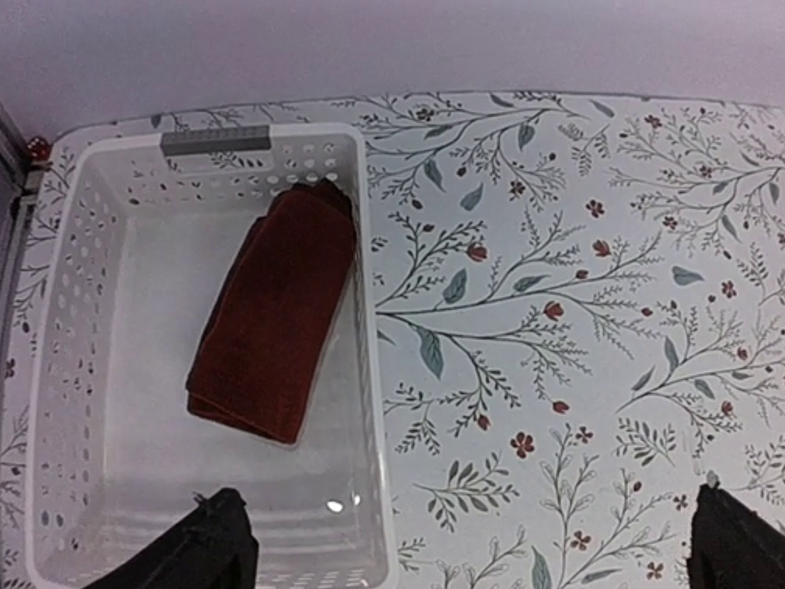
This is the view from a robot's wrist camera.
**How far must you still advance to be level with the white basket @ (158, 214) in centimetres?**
28.9

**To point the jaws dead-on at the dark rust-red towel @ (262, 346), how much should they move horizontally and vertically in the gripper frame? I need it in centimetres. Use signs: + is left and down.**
(+12.4, +8.8)

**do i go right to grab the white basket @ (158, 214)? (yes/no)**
no

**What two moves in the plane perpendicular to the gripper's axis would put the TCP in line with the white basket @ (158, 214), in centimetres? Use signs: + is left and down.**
(+25.1, +4.2)

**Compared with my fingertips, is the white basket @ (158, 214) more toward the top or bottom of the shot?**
top

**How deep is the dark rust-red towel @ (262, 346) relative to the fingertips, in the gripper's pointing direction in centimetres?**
18.1

